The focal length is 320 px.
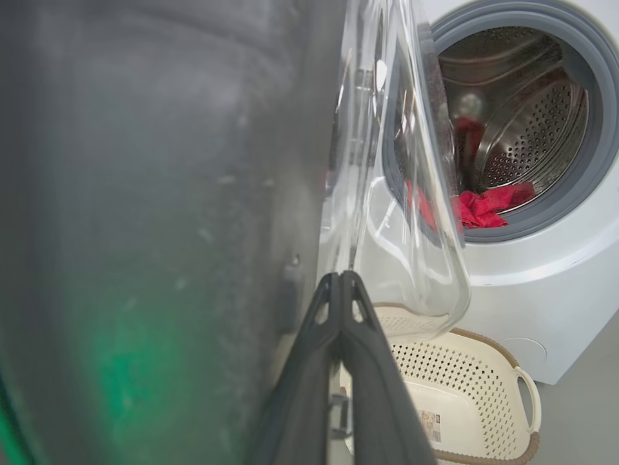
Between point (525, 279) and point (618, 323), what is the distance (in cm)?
51.9

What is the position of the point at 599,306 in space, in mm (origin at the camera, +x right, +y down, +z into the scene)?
(476, 123, 464)

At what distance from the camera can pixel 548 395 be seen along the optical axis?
1.839 ft

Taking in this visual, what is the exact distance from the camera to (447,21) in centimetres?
36.8

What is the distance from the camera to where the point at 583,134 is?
40.3 centimetres

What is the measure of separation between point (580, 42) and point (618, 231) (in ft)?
0.878

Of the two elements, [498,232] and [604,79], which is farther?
[498,232]

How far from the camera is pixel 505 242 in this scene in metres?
0.491

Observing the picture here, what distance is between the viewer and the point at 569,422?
523 millimetres

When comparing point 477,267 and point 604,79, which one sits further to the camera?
point 477,267

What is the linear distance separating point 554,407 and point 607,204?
40.0 centimetres

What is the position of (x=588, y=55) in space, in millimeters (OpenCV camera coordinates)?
(341, -218, 336)

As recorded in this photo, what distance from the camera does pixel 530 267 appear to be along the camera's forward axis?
0.477m

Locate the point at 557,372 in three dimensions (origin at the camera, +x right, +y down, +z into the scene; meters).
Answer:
(0.486, 0.277, 0.568)

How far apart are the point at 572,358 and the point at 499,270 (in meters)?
0.248

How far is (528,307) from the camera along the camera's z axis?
1.659 ft

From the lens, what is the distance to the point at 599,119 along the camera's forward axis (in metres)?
0.365

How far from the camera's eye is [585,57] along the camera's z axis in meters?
0.340

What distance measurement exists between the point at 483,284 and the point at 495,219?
0.114 meters

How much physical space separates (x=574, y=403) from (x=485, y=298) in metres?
0.300
